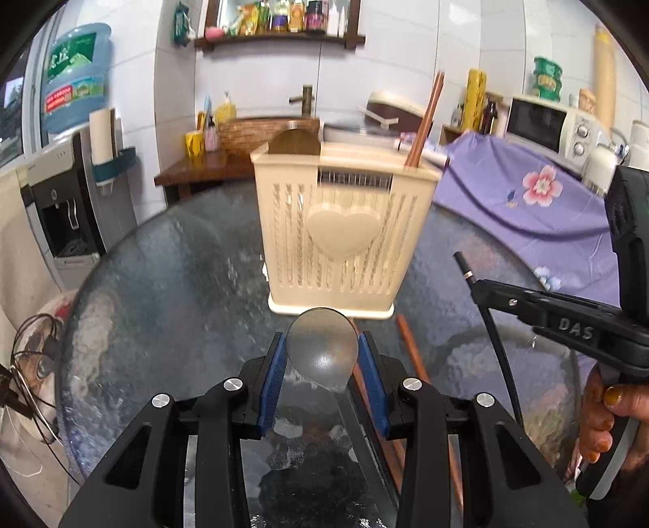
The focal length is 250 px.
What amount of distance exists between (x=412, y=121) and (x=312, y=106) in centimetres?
46.5

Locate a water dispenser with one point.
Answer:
[65, 195]

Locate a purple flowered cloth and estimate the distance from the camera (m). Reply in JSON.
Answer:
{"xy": [527, 195], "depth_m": 0.594}

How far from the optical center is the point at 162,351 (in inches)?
7.78

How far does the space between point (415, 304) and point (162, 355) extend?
0.280 metres

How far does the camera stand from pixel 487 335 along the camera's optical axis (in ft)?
0.789

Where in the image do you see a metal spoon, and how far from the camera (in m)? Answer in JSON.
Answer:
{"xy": [322, 353], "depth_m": 0.116}

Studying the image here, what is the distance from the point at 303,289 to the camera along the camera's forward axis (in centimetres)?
23.4

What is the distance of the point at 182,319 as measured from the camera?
0.763 feet

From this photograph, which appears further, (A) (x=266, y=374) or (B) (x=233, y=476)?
(A) (x=266, y=374)

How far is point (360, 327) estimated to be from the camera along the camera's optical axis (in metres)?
0.246

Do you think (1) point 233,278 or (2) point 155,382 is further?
(1) point 233,278

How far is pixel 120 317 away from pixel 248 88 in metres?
1.123

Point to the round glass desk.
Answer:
(170, 284)

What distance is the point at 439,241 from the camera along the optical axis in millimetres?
408

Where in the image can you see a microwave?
[551, 126]

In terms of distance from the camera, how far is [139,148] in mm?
628

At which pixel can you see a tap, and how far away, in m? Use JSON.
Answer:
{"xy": [304, 101], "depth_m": 0.892}

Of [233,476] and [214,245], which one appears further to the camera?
[214,245]

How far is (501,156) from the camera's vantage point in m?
0.710

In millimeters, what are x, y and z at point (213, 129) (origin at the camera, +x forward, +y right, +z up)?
(858, -474, 612)

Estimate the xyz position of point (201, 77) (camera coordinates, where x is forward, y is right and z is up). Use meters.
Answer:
(0.789, -0.575, 0.919)

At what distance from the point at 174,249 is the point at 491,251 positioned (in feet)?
1.825
